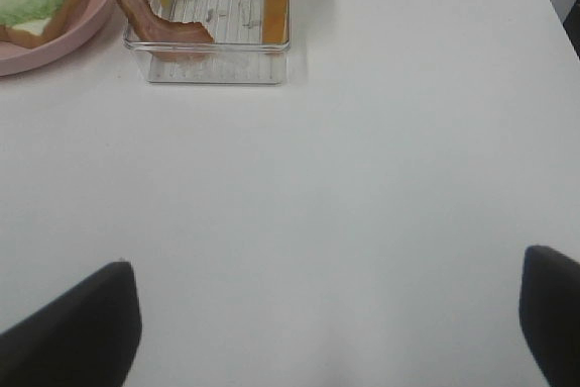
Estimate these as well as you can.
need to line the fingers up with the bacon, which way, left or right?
Left!
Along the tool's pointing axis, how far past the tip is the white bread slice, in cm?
34.5 centimeters from the fingertips.
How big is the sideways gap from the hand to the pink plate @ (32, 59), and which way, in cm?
From here, 23.3 centimeters to the left.
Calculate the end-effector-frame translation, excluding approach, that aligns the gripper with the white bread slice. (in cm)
Roughly 23.9 centimeters to the left and 1.6 centimeters up.
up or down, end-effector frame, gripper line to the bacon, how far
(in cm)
Just 2.1 centimeters up.
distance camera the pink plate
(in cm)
I'd estimate 42.1 centimeters.
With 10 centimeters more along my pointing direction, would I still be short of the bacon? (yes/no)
Yes
